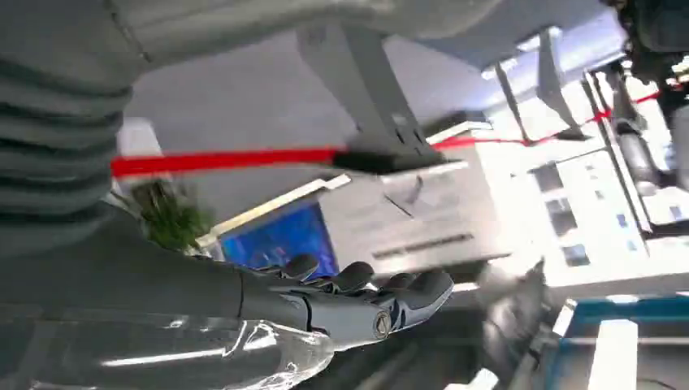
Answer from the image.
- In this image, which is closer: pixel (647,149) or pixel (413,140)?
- pixel (413,140)
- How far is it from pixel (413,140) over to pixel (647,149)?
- ~1.3 m
